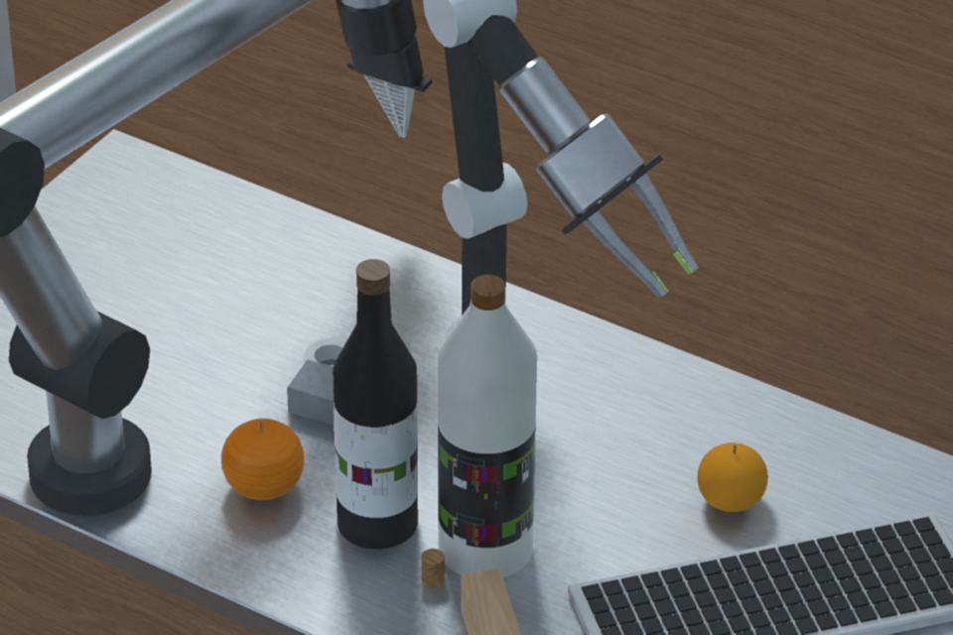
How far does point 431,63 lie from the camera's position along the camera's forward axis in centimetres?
493.6

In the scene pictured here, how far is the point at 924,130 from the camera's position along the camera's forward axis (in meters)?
4.813

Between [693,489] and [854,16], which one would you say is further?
[854,16]

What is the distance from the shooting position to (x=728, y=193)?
4.691 meters

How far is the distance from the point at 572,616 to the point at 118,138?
0.867 meters

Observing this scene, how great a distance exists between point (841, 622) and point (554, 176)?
1.600ft

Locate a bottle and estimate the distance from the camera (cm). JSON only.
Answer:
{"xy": [375, 422], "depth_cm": 294.8}

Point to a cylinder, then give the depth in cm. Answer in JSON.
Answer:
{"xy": [433, 568], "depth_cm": 299.4}

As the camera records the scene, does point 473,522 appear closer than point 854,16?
Yes

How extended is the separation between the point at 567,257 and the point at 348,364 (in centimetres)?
166.7

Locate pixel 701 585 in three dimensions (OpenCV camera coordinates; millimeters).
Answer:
(204, 244, 2988)

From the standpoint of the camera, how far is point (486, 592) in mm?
2938

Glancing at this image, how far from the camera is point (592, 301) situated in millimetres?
4502

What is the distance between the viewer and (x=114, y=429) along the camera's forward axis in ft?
10.044

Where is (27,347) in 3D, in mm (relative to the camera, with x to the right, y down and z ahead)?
(-409, 28, 3001)

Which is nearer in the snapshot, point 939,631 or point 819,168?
point 939,631

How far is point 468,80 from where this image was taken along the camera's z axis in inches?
119.95

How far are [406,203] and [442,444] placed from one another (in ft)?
5.731

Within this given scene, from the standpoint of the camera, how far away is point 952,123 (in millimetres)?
4827
